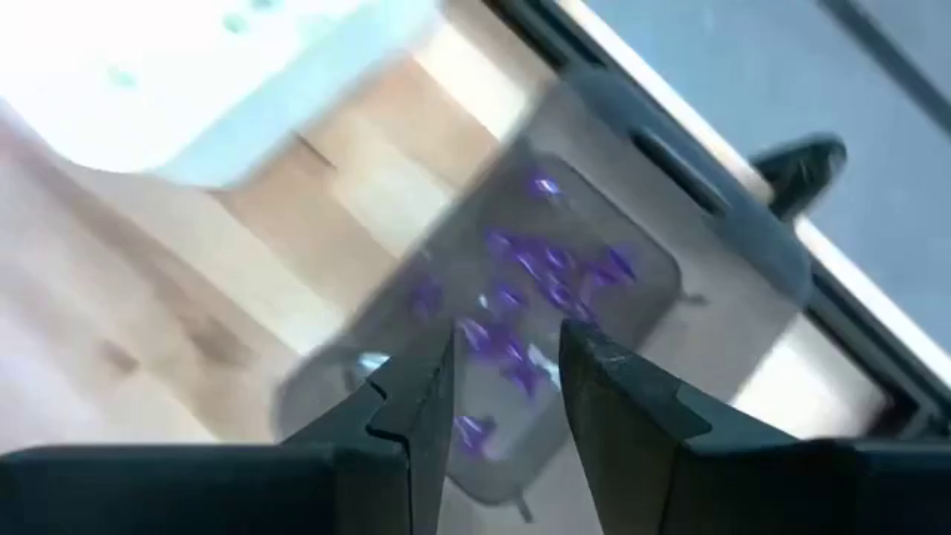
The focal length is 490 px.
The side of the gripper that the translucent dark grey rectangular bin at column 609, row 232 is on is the right.
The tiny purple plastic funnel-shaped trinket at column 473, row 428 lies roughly 6.5 inches from the fingertips.
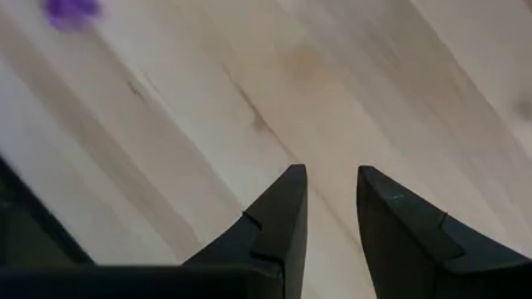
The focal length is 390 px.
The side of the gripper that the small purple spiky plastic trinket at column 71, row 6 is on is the left.
